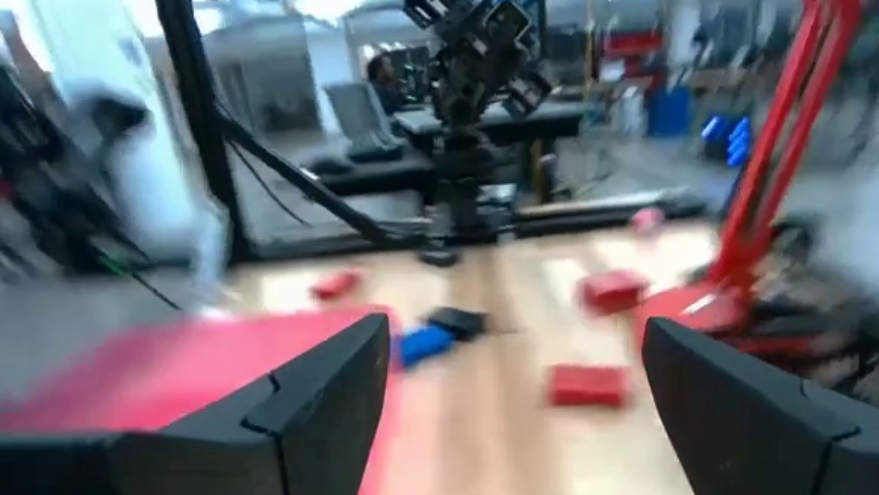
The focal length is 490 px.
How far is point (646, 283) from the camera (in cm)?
56.8
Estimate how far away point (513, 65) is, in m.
0.53
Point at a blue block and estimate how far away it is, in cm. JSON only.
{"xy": [427, 341], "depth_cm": 46.6}
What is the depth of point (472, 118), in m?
0.65
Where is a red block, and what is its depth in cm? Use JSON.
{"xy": [584, 385], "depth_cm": 37.6}
